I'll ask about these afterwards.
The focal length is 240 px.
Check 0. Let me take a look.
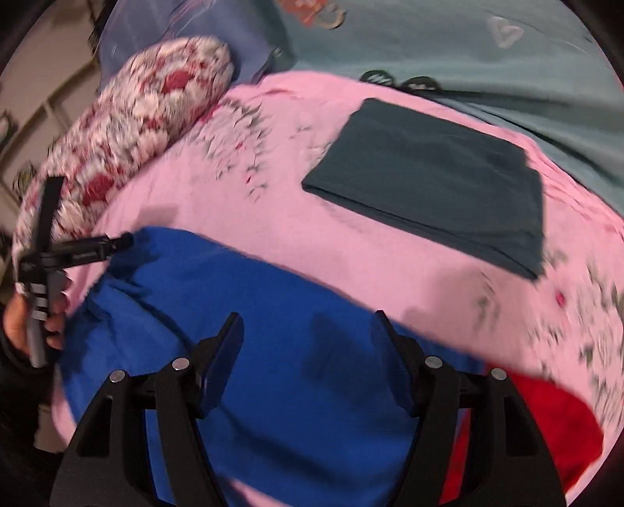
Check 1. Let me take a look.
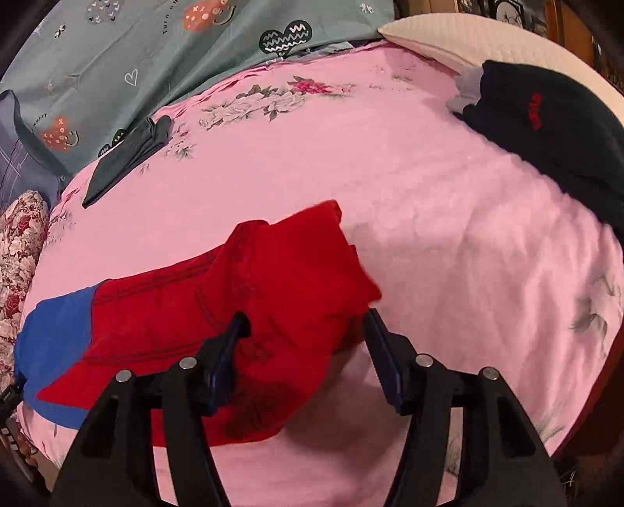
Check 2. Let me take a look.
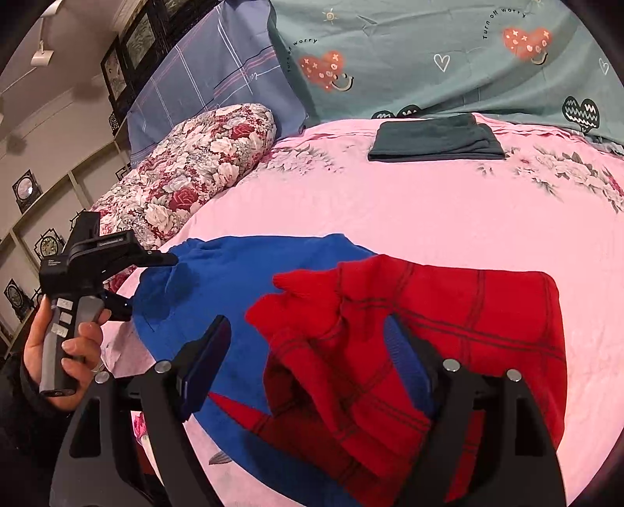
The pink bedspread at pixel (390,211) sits 28.7 centimeters from the camera.
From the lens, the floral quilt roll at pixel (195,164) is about 53.4 centimeters away.
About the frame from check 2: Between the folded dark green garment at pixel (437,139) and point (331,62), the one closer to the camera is the folded dark green garment at pixel (437,139).
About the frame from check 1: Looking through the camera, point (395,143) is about 23.1 centimeters away.
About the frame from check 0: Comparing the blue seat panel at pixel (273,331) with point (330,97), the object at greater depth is point (330,97).
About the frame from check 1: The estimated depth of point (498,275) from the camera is 11.9 centimeters.
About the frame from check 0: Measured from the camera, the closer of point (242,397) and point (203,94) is point (242,397).
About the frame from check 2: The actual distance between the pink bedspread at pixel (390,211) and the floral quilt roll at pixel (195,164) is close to 49.6 centimeters.
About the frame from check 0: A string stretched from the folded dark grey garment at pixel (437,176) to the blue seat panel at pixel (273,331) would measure 20.9 centimeters.
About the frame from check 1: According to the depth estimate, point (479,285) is 12.0 centimeters from the camera.
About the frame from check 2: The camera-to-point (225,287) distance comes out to 23.2 centimeters.
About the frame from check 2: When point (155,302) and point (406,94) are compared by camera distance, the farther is point (406,94).
